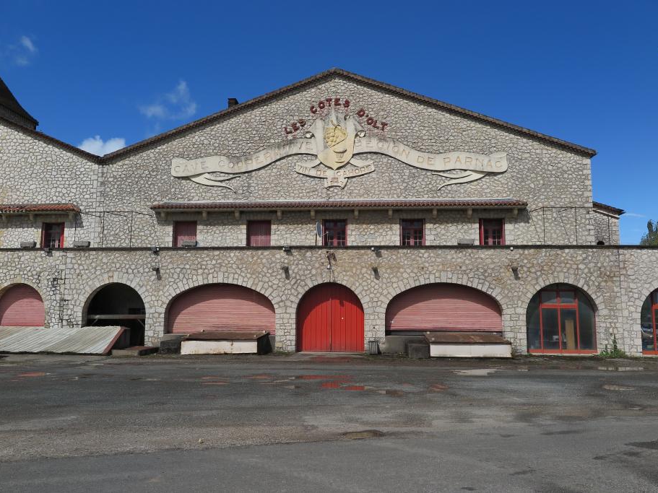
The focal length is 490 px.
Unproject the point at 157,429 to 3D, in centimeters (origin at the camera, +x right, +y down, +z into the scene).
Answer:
(-247, 263, 703)

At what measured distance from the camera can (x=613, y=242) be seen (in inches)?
855

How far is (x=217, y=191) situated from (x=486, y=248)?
12.2 m

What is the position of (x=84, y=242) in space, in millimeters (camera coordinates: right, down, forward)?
(-11206, -169, 22516)

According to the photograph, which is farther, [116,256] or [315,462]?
[116,256]

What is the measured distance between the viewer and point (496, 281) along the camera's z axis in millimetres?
18673

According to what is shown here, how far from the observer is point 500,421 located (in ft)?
24.7

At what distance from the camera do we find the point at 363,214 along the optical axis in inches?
848

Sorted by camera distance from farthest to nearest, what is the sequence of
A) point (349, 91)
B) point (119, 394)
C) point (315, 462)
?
point (349, 91) > point (119, 394) > point (315, 462)

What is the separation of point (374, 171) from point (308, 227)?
396 centimetres

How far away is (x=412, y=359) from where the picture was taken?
55.2 ft

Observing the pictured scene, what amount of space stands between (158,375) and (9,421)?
4917mm

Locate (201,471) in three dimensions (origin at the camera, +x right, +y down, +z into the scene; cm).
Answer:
(-138, 243, 528)

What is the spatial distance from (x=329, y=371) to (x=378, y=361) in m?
3.08

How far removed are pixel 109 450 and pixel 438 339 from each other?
43.2 feet

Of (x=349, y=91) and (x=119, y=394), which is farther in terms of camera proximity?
(x=349, y=91)

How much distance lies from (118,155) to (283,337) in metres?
11.9

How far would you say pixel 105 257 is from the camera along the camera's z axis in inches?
798

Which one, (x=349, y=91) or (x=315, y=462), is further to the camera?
(x=349, y=91)

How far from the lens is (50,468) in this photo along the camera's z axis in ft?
17.9

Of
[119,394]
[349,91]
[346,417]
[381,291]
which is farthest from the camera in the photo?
[349,91]

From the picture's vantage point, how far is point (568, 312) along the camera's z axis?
18.6m

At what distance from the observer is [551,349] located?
18.4 metres
